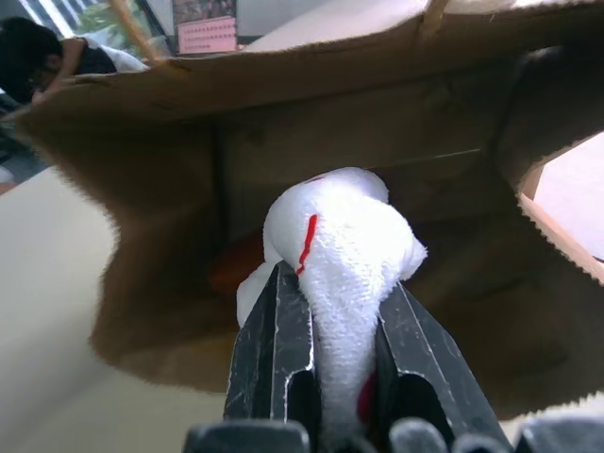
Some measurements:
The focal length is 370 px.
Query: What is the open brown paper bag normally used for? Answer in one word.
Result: Carrying
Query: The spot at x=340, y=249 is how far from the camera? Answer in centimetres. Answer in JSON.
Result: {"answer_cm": 7}
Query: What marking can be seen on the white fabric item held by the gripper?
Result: A thin red line
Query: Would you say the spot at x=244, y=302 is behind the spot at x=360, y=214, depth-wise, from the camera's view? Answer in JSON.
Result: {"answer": true}
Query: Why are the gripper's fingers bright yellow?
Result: The gripper's fingers are black, not bright yellow.
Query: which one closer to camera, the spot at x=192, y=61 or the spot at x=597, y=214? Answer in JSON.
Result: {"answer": "spot at x=192, y=61"}
